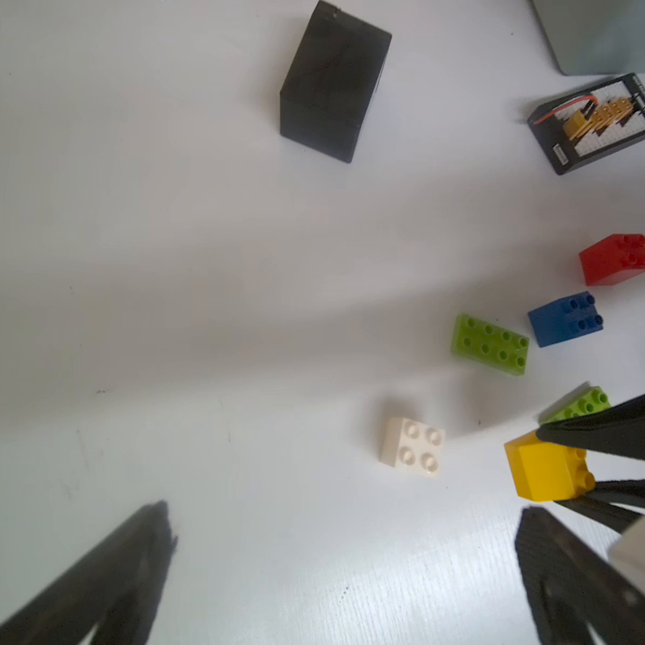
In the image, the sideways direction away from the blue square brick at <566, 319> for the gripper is left.
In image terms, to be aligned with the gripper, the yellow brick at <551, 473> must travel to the left.
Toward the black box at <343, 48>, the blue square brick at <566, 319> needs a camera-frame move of 18 cm left, 21 cm up and 1 cm forward.
